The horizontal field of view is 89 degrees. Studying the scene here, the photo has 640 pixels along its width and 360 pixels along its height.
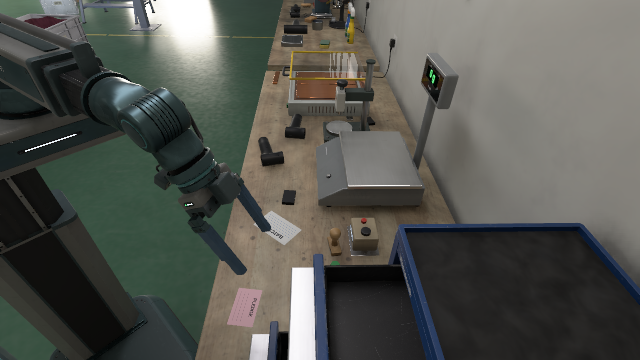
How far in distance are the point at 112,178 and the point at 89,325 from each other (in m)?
1.626

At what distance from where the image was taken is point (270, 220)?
100.2cm

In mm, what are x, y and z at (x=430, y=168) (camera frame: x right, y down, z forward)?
(423, -44, 1255)

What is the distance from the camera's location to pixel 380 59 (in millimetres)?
2091

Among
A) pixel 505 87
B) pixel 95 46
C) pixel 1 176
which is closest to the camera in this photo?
pixel 1 176

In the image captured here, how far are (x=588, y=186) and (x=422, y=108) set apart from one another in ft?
2.768

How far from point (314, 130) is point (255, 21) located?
5633 mm

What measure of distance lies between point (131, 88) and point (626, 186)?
0.718m

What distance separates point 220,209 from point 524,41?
2023 millimetres

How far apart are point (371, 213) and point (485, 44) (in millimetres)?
567

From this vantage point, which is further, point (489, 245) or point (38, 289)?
point (38, 289)

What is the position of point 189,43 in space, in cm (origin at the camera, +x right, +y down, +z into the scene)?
(-202.5, -211.8, 508.5)

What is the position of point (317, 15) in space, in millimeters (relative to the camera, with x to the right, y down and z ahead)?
(-23, -1500, 2988)

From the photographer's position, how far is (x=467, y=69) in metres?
0.966

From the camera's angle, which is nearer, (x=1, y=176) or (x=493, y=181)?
(x=1, y=176)

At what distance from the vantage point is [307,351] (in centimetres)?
40.3

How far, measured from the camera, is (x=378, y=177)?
101.4cm

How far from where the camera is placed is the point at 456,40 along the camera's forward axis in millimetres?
1036

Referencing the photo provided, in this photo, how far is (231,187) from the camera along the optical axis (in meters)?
0.464

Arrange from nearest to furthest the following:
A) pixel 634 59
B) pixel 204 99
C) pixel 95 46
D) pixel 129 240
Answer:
pixel 634 59 < pixel 129 240 < pixel 204 99 < pixel 95 46

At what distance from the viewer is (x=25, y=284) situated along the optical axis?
970 mm

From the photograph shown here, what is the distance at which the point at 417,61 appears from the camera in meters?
1.398

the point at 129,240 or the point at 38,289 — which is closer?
the point at 38,289
